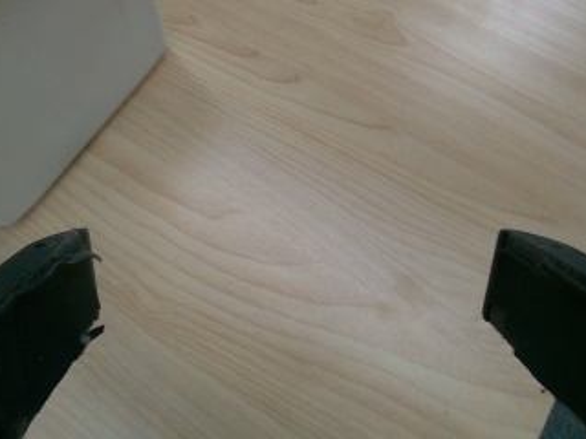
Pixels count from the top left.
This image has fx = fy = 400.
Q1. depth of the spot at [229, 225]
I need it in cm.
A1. 22.8 centimetres

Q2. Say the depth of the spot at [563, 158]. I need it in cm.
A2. 25.7 centimetres

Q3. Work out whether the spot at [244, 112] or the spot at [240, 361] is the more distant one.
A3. the spot at [244, 112]

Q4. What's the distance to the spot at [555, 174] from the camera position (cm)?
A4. 25.3 centimetres

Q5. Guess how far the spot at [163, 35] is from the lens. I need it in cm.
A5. 23.4 centimetres

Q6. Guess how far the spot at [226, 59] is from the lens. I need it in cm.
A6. 25.5 centimetres

